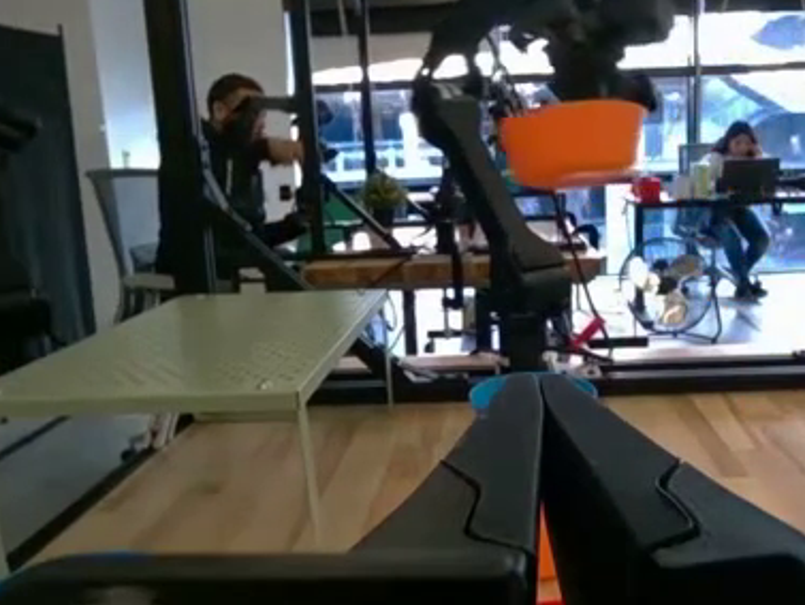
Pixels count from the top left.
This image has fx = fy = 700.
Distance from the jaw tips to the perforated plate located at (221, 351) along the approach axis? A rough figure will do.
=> Roughly 14 in ahead of the tips.
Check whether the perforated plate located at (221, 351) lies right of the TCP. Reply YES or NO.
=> NO
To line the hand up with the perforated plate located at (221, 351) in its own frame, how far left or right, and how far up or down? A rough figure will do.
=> The gripper should go 8 in to the left and 6 in down.
